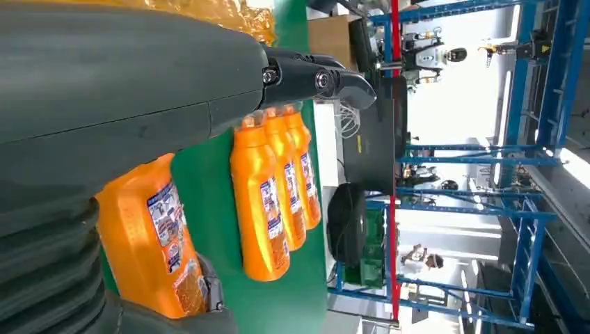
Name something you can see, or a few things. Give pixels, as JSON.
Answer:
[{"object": "orange bottle", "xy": [149, 237]}]

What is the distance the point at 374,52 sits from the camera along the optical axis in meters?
0.782
